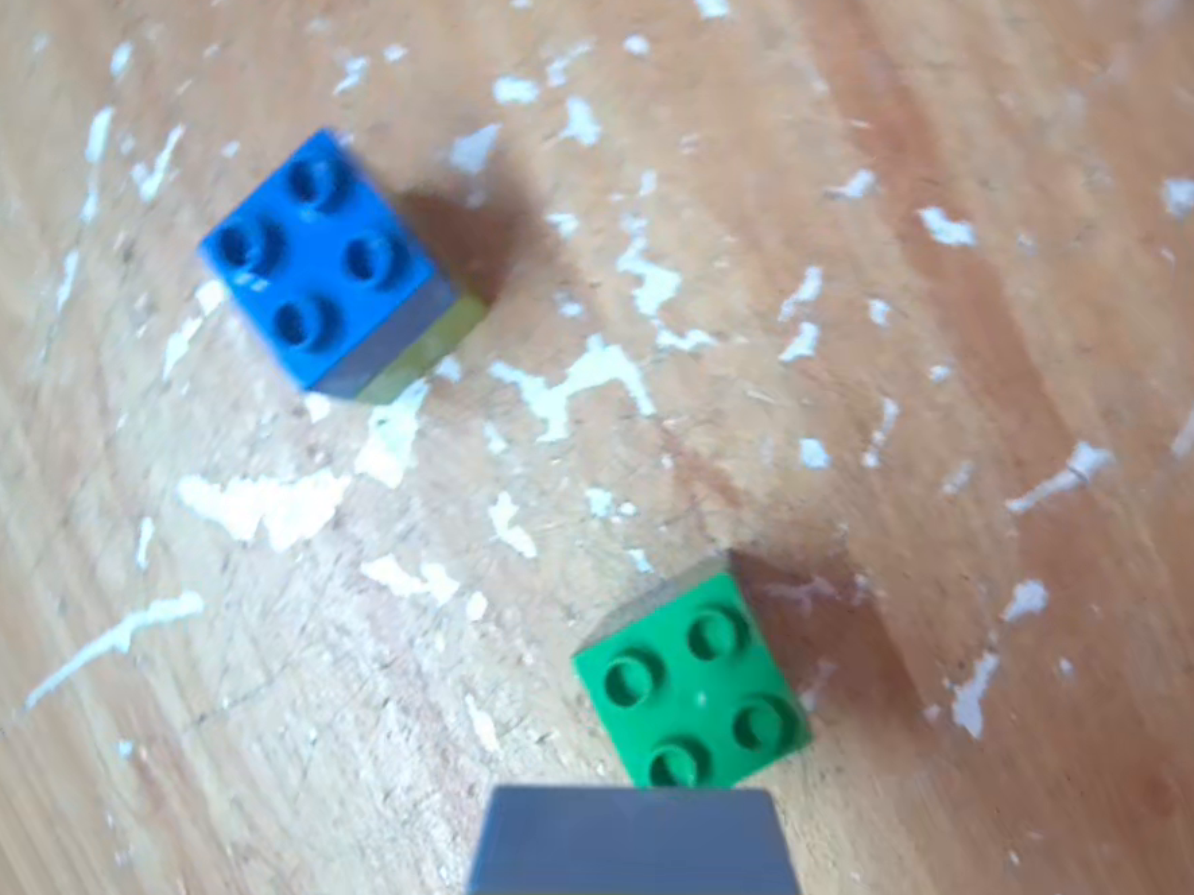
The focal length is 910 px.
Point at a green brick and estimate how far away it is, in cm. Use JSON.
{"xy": [690, 682], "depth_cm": 15.4}
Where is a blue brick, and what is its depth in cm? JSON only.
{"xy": [329, 260], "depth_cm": 15.9}
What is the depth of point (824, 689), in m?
0.19
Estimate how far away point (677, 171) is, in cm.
19.0
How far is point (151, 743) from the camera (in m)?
0.21
